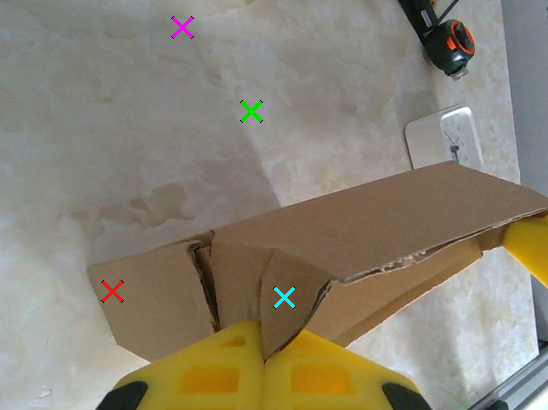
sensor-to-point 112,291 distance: 20.4 centimetres.
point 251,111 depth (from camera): 30.6 centimetres.
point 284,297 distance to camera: 8.1 centimetres.
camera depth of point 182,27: 27.4 centimetres.
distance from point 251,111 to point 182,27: 8.0 centimetres.
